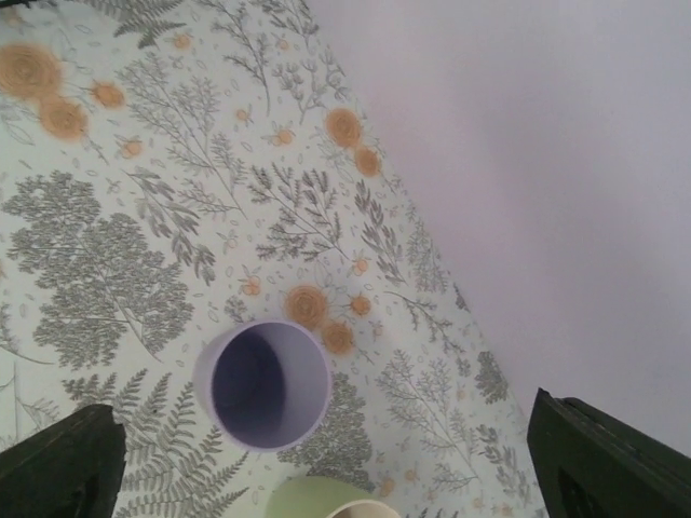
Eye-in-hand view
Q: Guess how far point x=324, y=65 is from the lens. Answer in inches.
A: about 17.9 inches
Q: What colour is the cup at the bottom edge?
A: The cup at the bottom edge is pale green.
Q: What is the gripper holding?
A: The gripper isn't holding anything.
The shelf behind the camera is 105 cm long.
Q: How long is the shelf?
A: 105 cm
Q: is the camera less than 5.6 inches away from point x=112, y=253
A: no
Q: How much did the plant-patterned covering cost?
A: The photo can't show what the covering cost.
